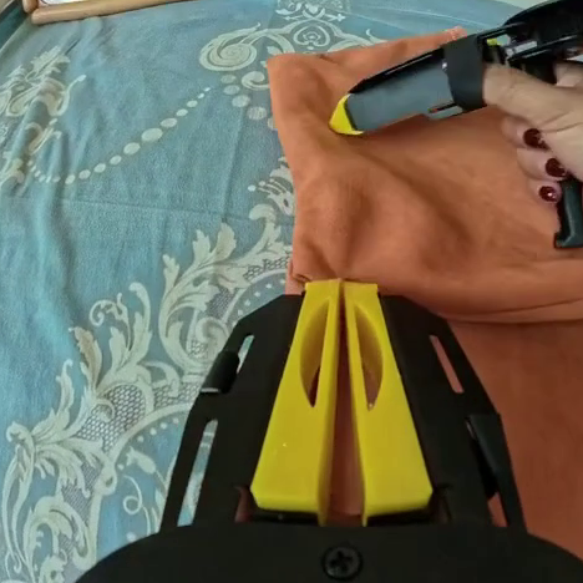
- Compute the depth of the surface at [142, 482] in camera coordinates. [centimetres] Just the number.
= 18.7
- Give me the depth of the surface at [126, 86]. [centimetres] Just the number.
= 34.5
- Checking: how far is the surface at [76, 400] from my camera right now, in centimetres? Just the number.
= 20.8
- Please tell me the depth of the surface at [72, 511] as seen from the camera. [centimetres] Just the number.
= 17.8
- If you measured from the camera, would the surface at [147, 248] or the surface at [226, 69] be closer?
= surface at [147, 248]
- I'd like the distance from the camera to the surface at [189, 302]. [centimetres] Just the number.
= 23.5
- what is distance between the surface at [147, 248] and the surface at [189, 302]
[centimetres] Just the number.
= 5.8
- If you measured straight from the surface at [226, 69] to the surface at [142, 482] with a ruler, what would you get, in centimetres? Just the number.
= 39.6
